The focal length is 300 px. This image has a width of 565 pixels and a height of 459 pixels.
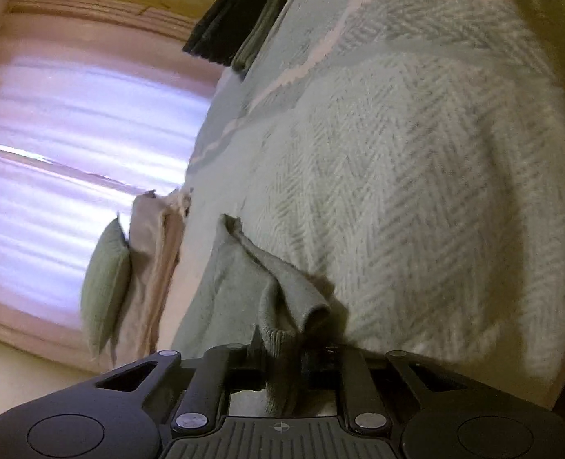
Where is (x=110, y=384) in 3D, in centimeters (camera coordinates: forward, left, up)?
(6.3, 4.6, -3.9)

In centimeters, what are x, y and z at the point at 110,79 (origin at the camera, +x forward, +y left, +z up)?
(152.2, 107.9, 97.7)

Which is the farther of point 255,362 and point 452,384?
point 255,362

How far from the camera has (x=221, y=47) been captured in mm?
595

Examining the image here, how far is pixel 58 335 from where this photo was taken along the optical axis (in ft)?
5.299

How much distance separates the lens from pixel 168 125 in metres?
1.736

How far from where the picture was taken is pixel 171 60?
5.312ft

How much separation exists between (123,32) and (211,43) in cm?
152.8

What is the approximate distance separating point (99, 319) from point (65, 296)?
1.169 metres

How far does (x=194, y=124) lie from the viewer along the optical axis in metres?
1.790

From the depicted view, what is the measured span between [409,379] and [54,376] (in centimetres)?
232.4

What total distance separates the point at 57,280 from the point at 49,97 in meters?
1.204

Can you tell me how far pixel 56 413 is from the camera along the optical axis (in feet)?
0.143

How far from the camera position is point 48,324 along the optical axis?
157.5 centimetres

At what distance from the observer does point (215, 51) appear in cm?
60.4

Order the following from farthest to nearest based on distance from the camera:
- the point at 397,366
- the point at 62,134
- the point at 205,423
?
the point at 62,134 > the point at 397,366 > the point at 205,423

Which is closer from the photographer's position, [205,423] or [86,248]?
[205,423]

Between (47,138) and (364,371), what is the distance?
2.121 meters

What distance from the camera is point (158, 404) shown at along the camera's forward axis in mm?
59

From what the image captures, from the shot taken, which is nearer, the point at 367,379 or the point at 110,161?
the point at 367,379

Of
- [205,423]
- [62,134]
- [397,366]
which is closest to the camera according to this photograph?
[205,423]

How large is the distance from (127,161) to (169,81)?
0.567 metres

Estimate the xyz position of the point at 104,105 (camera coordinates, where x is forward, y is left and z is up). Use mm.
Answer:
(1553, 1104, 802)
